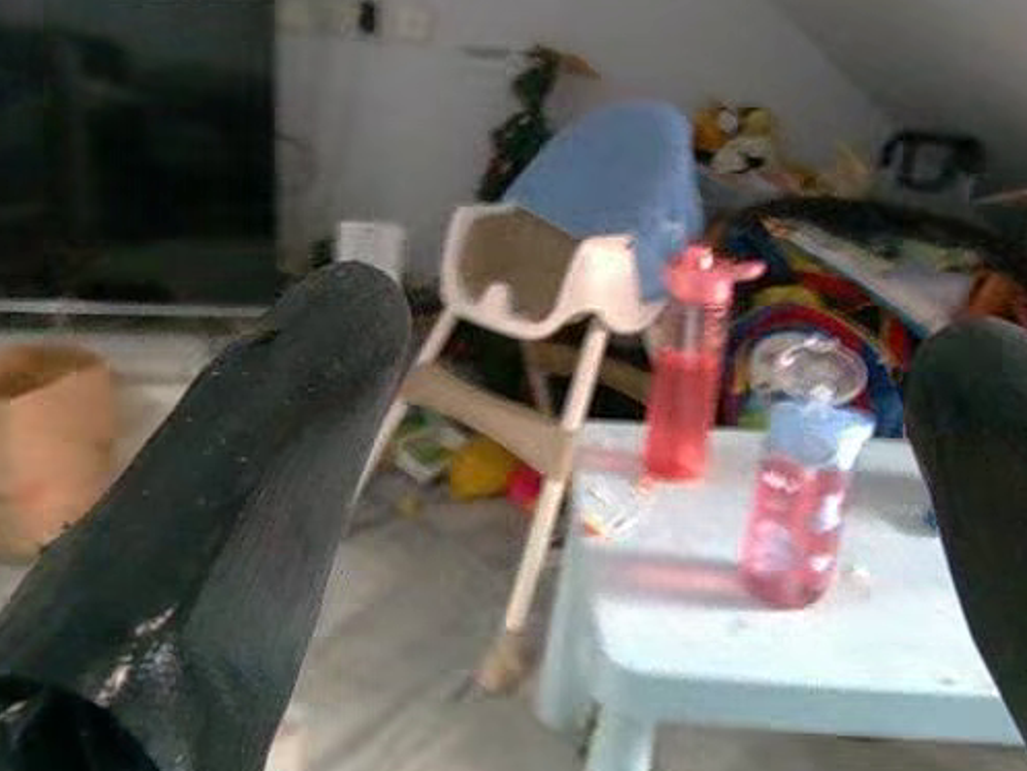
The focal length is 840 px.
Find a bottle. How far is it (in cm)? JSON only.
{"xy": [689, 329], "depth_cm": 94.1}
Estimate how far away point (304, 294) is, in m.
0.092
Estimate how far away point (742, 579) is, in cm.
78.1
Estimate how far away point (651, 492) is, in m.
0.933
